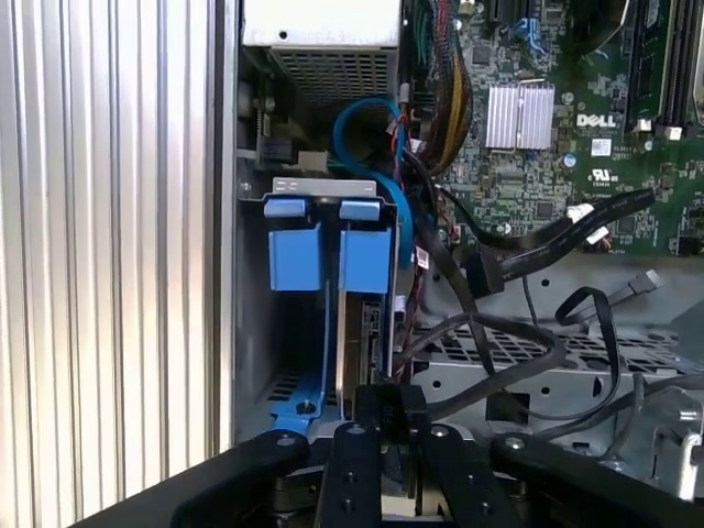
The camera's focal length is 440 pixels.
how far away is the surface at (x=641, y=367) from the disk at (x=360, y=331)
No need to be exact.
18 cm

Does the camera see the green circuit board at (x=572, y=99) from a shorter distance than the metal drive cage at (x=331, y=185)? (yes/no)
No

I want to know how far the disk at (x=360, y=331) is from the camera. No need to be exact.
19 cm

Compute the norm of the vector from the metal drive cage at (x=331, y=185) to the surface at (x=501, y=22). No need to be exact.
20 cm

